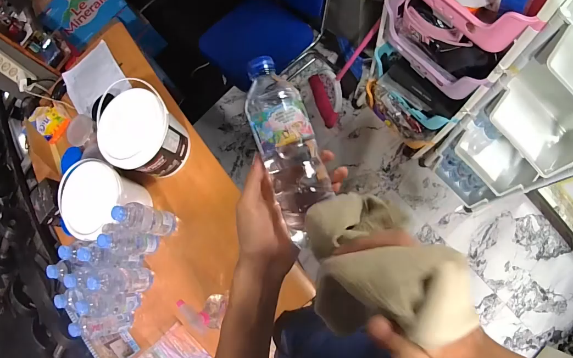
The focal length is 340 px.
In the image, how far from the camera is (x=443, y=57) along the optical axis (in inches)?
35.17

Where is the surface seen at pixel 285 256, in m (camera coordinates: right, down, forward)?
(-0.002, 0.092, 0.398)

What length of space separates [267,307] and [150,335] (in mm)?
644

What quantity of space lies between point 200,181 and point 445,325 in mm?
783

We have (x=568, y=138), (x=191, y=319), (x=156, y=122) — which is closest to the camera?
(x=191, y=319)

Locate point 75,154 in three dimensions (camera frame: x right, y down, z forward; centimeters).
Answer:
(-63.4, -7.8, 87.1)

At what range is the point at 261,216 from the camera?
1.249 feet

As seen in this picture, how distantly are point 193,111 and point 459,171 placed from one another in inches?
55.46

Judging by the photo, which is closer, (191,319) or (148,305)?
(191,319)

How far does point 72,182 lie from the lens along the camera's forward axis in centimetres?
76.1

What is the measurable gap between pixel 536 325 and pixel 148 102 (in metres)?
2.085

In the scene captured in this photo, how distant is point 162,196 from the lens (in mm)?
927

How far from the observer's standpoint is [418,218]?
5.187 ft

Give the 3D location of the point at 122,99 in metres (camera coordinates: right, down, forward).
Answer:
(-0.402, -0.194, 0.746)

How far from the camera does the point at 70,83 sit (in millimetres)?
1104

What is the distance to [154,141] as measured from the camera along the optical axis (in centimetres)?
74.1

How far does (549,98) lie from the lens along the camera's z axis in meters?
1.095

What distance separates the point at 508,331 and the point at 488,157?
99.8cm

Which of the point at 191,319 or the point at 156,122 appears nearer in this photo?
the point at 191,319

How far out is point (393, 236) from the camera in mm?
240

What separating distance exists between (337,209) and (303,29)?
1303 millimetres

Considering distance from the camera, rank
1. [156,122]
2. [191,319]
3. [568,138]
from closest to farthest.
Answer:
[191,319] → [156,122] → [568,138]
